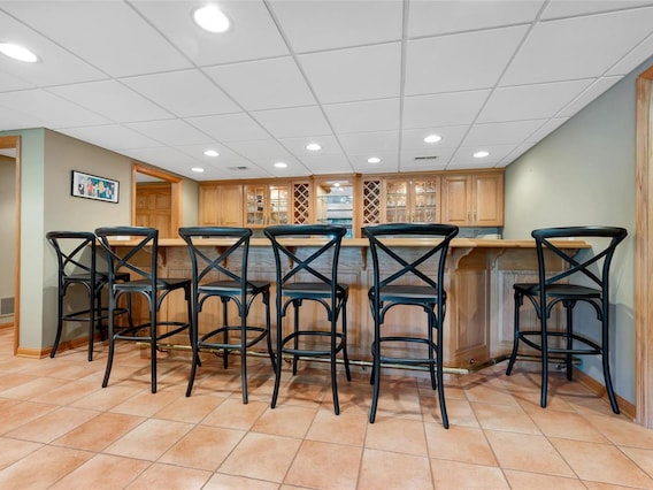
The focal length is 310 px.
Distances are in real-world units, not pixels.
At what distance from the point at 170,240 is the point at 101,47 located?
4.46 feet

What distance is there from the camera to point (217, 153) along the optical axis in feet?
12.6

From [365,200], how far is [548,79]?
9.95 ft

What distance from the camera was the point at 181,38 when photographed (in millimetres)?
1719

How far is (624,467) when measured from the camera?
1404 mm

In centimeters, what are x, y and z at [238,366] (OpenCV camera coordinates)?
(-74, 102, 262)

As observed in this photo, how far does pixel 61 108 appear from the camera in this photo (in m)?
2.61

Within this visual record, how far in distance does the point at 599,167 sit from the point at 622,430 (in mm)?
1720

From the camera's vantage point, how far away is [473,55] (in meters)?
1.83

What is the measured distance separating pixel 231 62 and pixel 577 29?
6.33 feet

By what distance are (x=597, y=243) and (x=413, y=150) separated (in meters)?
2.07

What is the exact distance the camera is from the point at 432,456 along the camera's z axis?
1479 millimetres

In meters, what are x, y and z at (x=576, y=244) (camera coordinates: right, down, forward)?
(1.85, -0.01, 2.27)

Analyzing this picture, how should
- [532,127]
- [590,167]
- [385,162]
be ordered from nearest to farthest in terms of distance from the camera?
[590,167], [532,127], [385,162]

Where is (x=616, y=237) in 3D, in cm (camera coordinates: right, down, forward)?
(169, -4, 178)

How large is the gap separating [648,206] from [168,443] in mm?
2911

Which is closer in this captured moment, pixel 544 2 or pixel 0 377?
pixel 544 2

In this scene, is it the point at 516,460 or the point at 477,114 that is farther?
the point at 477,114

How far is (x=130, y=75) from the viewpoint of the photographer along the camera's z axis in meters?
2.10

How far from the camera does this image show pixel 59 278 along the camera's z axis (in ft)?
9.82

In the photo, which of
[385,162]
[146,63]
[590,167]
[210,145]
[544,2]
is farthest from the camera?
[385,162]

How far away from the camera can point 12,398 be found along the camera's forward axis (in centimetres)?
208

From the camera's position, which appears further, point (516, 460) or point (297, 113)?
point (297, 113)
